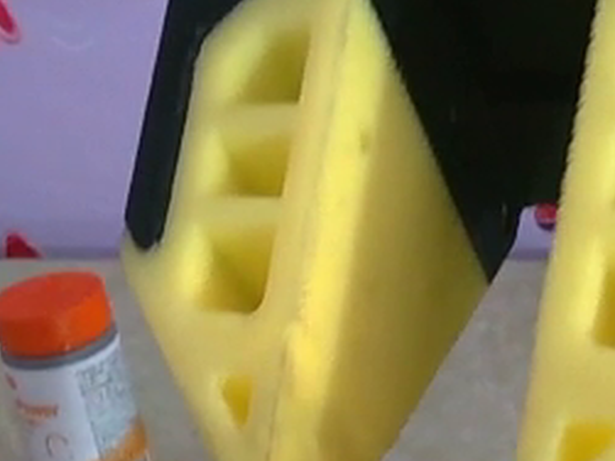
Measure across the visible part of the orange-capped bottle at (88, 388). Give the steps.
Real size ≈ 5.1 cm
Opposite edges: (18, 409), (128, 377)
Size in pixels = √((128 - 18)² + (409 - 377)²) = 115 px
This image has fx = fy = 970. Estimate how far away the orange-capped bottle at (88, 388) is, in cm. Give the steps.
Distance from the camera = focal length · real size / size in pixels = 970 · 5.1 / 115 = 43.0 cm
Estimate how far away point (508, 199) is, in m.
0.158
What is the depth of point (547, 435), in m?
0.086
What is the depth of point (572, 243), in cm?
8.9
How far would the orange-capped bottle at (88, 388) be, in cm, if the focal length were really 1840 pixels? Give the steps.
Distance from the camera = focal length · real size / size in pixels = 1840 · 5.1 / 115 = 81.6 cm
